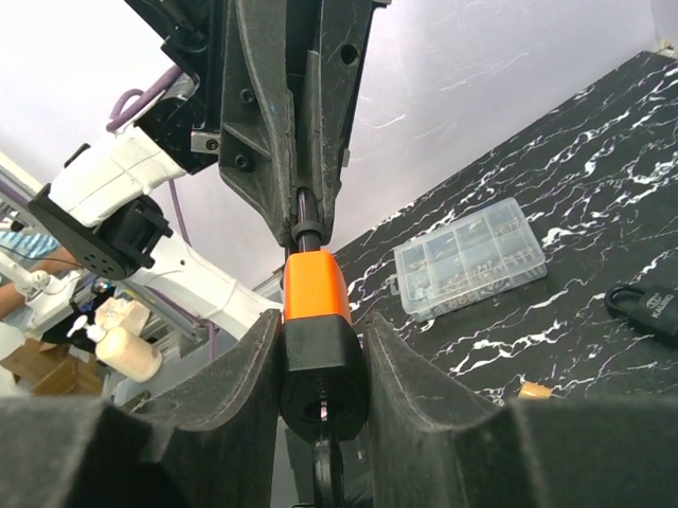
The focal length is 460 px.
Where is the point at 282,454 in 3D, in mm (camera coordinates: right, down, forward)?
(-82, 289, 656)

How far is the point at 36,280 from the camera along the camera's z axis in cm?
135.0

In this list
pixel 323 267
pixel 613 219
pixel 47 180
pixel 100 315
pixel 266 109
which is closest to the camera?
pixel 323 267

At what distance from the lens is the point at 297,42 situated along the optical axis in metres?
0.19

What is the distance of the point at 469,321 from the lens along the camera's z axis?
638 millimetres

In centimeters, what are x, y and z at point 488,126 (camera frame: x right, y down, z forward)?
(27.9, -23.8, 86.2)

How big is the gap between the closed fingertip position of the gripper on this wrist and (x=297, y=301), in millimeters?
20

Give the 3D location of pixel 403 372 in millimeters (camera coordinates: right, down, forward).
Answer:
(13, 24, 92)

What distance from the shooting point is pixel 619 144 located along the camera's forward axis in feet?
2.31

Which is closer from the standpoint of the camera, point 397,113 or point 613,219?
point 613,219

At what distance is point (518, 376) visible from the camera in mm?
551

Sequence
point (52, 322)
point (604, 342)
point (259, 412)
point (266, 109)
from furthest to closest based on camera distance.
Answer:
point (52, 322) > point (604, 342) > point (266, 109) > point (259, 412)

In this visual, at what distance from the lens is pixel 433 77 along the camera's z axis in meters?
0.79

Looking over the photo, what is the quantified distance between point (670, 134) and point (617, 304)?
303 mm

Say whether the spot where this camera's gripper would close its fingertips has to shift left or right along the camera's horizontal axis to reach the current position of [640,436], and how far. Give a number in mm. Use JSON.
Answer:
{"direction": "right", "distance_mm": 32}

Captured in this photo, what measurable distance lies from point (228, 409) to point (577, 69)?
953mm

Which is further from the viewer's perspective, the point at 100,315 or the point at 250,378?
the point at 100,315

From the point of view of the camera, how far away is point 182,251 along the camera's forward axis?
0.54 m

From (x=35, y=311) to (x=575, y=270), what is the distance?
58.13 inches

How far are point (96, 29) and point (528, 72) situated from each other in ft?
2.31

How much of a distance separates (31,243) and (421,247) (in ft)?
3.97

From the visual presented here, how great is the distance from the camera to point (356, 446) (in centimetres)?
60.8

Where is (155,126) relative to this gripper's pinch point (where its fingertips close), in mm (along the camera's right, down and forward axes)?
(-120, -110, 174)

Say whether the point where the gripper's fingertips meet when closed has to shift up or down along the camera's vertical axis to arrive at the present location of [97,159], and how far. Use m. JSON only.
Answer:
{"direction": "up", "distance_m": 0.102}

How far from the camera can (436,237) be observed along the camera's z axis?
2.388 feet

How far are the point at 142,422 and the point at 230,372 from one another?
2.03 inches

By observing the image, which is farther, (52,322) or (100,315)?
(52,322)
